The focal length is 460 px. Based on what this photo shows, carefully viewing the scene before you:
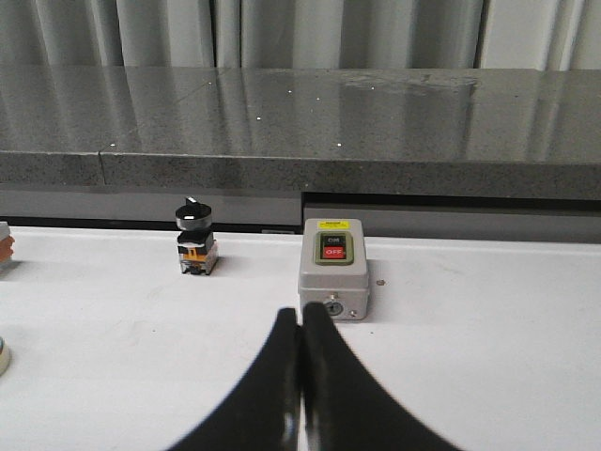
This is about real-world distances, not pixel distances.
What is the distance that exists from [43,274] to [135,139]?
0.183m

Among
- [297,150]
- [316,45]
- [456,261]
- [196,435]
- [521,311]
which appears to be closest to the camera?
[196,435]

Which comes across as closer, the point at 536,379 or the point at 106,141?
the point at 536,379

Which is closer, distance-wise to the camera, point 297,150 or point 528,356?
point 528,356

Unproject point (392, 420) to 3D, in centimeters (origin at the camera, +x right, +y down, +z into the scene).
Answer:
(1.4, 2.9, 6.7)

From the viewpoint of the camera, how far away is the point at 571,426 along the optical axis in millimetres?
302

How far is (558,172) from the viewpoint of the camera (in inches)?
18.43

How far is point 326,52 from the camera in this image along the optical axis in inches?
40.85

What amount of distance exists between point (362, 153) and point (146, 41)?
0.765m

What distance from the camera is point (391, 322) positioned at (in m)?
0.396

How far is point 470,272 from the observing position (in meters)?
0.464

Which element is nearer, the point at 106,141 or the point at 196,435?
the point at 196,435

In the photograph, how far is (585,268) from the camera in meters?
0.469

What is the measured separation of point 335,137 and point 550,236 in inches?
10.39

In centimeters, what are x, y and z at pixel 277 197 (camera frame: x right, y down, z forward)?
(-2.3, -1.9, 52.8)

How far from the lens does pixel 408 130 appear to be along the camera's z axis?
1.928 ft

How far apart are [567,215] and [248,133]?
1.225ft

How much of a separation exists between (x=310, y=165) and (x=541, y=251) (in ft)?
0.866

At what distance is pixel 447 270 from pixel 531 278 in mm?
78

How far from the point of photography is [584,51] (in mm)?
977

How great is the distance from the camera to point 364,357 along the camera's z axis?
0.360 meters

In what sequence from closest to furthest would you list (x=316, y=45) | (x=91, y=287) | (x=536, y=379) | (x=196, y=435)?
(x=196, y=435), (x=536, y=379), (x=91, y=287), (x=316, y=45)

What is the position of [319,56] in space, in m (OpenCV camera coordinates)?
(0.050, -0.356, 1.048)
